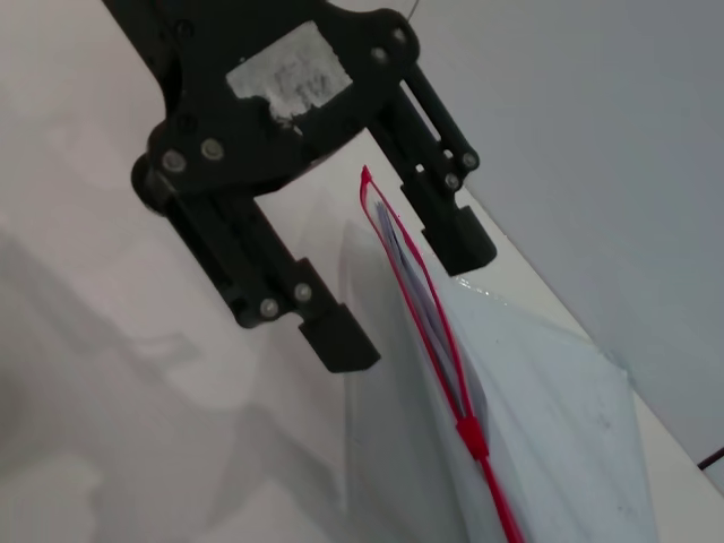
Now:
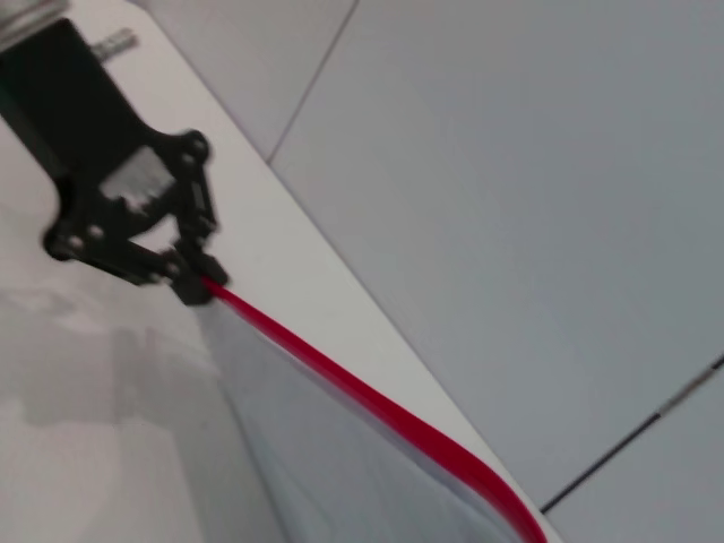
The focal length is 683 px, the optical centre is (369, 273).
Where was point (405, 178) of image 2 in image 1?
[535, 82]
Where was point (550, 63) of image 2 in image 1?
out of view
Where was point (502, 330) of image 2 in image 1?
[649, 257]
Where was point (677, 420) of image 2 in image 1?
out of view
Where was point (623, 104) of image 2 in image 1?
out of view
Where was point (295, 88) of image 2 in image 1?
out of view
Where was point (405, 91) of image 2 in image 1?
out of view
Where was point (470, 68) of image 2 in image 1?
out of view
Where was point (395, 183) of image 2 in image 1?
[522, 89]
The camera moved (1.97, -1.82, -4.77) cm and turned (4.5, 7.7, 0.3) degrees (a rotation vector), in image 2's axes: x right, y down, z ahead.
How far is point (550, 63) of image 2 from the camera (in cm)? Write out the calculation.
In image 1: out of view, so can't triangulate
Estimated depth ~ 44.9 cm
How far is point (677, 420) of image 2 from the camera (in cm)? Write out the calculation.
In image 1: out of view, so can't triangulate
Estimated depth ~ 43.2 cm
